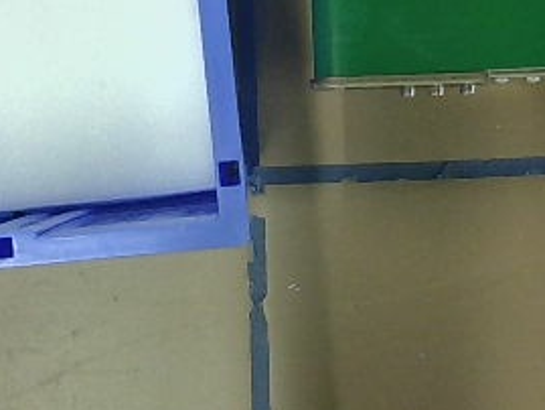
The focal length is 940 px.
1. What depth would a depth sensor at the camera report for the spot at <440, 360>?
around 52.0 centimetres
2. What's the distance from my viewpoint to the spot at <410, 333>?
around 51.9 centimetres
3. Report the depth value at the spot at <424, 307>.
around 51.8 centimetres
4. If you stretched a string from the spot at <440, 360> straight to the spot at <464, 262>, how long would it be?
around 5.4 centimetres
5. How far are the spot at <254, 51> and the spot at <424, 307> from each other?
around 16.7 centimetres
6. At what distance from the camera does the spot at <199, 406> appear?
around 52.0 centimetres
